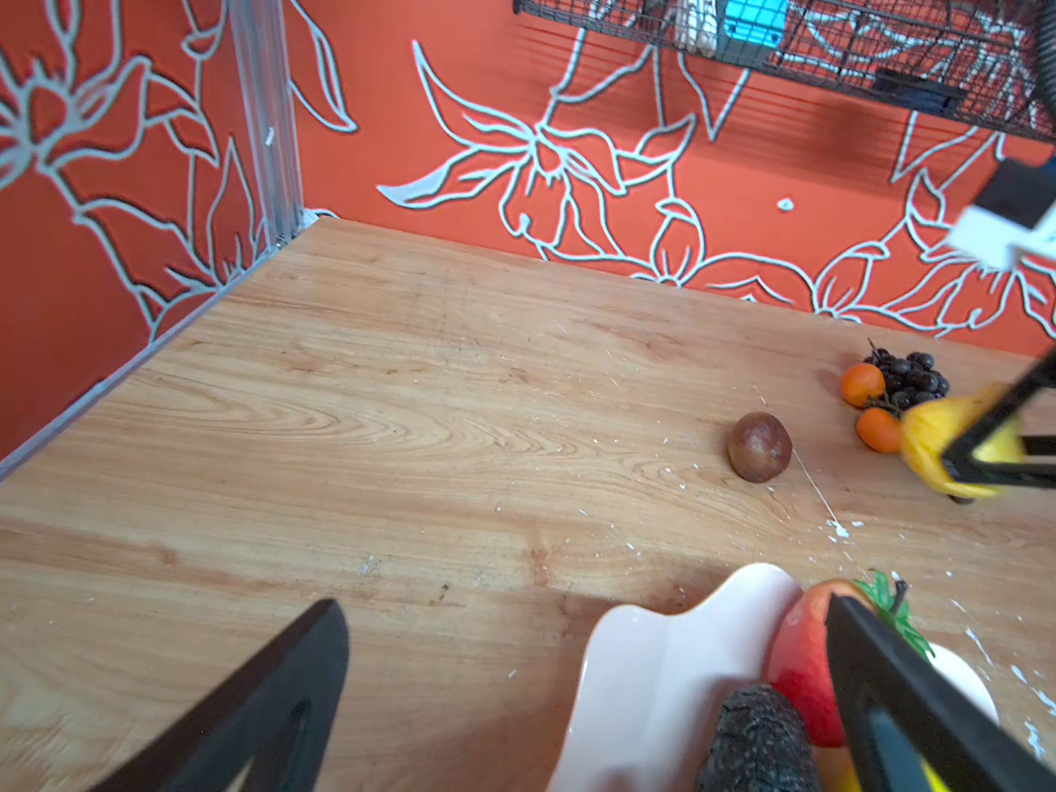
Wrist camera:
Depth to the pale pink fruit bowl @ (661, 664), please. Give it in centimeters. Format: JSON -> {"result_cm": 24.3}
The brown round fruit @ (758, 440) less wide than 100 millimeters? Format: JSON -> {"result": true}
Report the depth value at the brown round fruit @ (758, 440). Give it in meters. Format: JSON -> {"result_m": 0.393}
